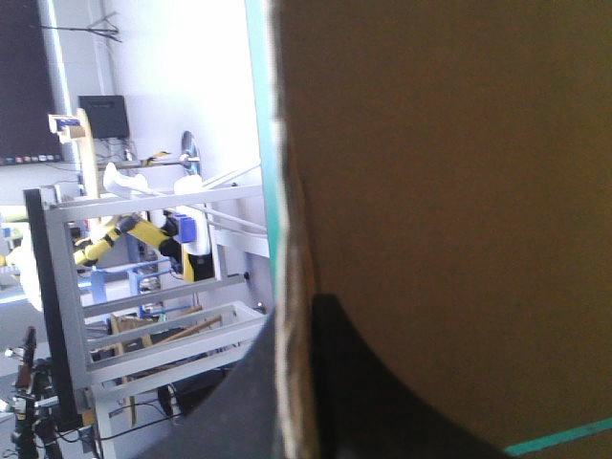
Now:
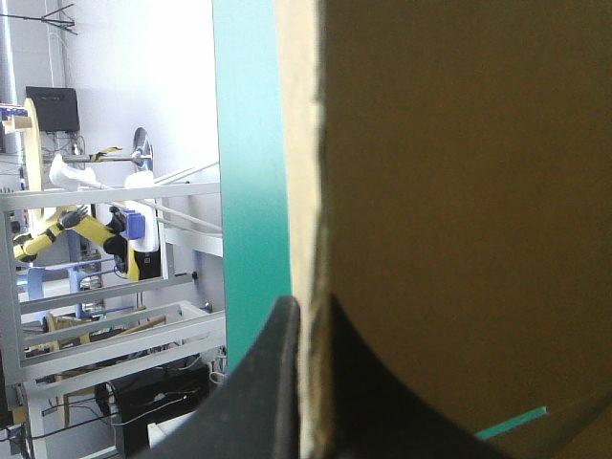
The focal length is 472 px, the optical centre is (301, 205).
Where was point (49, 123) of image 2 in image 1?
[102, 130]
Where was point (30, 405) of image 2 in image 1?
[98, 408]
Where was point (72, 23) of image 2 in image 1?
[116, 31]
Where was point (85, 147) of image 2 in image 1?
[137, 152]
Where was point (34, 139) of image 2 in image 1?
[89, 147]
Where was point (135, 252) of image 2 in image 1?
[188, 255]
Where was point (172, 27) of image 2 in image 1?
[212, 29]
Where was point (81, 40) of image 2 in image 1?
[126, 47]
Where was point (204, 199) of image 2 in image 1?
[250, 201]
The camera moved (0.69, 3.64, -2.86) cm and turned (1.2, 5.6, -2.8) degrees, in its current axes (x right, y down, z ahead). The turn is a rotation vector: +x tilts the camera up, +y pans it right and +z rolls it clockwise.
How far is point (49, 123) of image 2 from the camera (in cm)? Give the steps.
Match in image 1: (102, 130)
Lens distortion: small
With the camera's turn undone = (102, 130) rotated by (-1.2, -5.6, 2.8) degrees = (50, 126)
Parallax in y = 126 − 123 = 3 px, too small to triangulate
Estimated depth ≈ 424.3 cm
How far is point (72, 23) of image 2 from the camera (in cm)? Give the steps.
Match in image 1: (116, 31)
Lens distortion: small
With the camera's turn undone = (116, 31) rotated by (-1.2, -5.6, 2.8) degrees = (71, 25)
Parallax in y = 25 − 23 = 2 px, too small to triangulate
Estimated depth ≈ 440.5 cm
